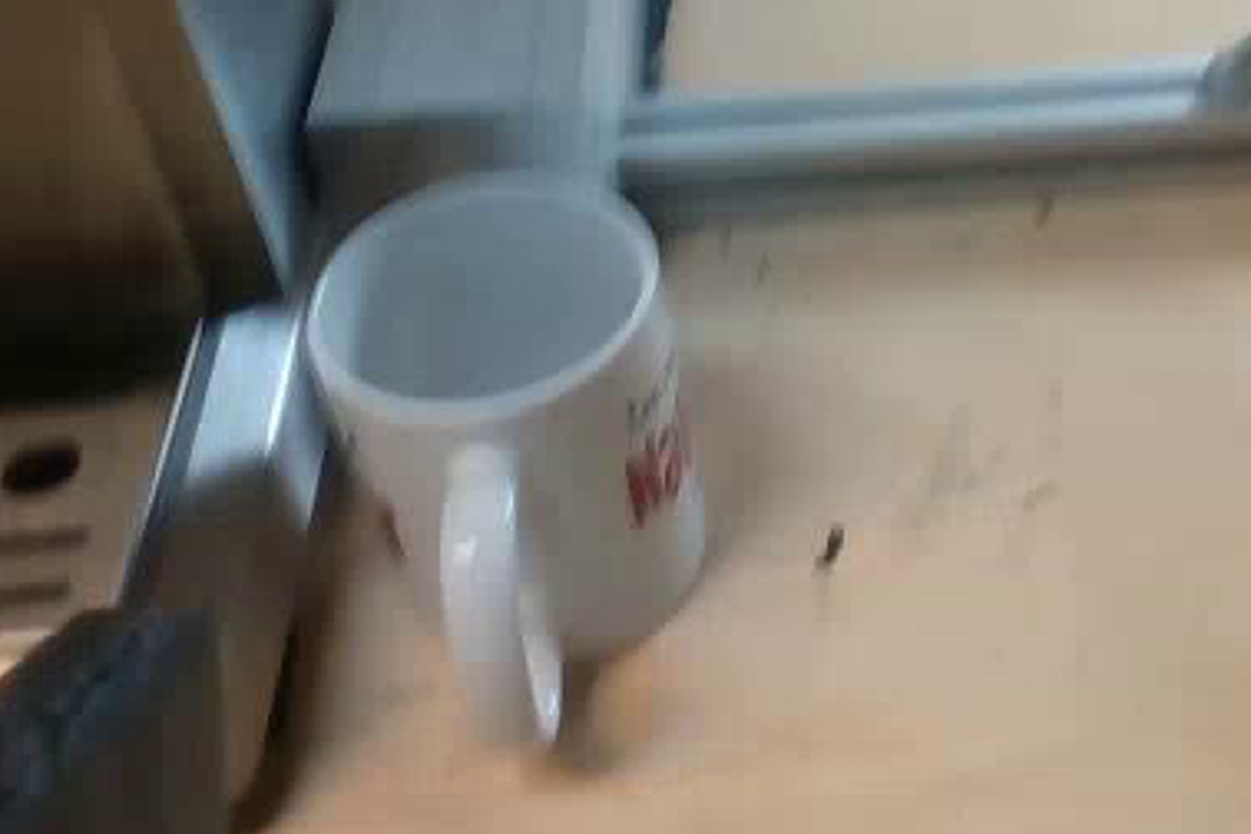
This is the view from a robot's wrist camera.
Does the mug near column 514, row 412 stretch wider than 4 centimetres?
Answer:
Yes
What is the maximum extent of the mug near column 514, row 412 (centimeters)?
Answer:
It measures roughly 12.1 centimetres.
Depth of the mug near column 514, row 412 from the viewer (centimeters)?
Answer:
Estimated at 43.4 centimetres.
